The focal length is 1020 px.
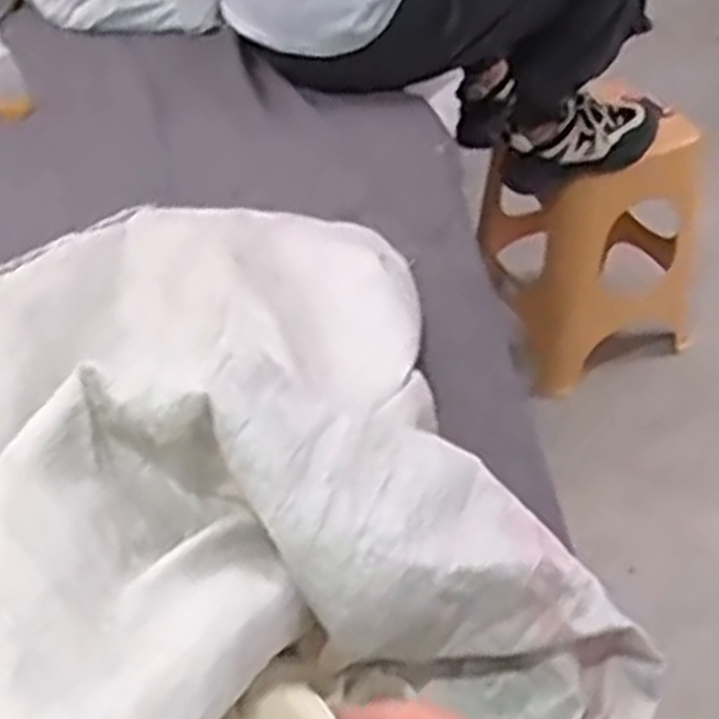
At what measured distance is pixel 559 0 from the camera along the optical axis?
58.92 inches

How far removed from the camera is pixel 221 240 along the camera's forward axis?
91.6cm

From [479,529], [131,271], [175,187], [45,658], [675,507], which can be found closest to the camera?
[45,658]

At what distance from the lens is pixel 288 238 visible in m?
0.93

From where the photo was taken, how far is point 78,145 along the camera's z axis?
1.39 metres

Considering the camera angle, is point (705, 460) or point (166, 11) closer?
point (166, 11)

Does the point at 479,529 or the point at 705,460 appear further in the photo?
the point at 705,460

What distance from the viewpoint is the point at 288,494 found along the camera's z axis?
559 millimetres

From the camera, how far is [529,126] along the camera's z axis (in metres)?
1.73

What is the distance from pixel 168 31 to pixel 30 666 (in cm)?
138.7

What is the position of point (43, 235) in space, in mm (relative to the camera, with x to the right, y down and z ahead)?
(-379, -149, 1211)

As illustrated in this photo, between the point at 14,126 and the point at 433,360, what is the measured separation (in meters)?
0.72

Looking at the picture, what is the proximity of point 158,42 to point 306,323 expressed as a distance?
3.300ft

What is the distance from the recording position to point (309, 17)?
133.5 centimetres

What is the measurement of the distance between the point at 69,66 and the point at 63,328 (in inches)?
36.20

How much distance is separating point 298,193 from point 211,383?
0.68 meters

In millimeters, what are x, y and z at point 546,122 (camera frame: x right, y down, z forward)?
(309, -392, 1684)

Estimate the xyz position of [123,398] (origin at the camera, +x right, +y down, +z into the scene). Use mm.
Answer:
(-136, 23, 588)

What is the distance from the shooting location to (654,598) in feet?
5.36

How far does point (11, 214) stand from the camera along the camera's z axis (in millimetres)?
1248

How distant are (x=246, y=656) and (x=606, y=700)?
0.25 meters

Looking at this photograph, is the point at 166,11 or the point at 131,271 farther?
the point at 166,11

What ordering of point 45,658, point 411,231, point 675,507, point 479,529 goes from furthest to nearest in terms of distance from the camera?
point 675,507
point 411,231
point 479,529
point 45,658
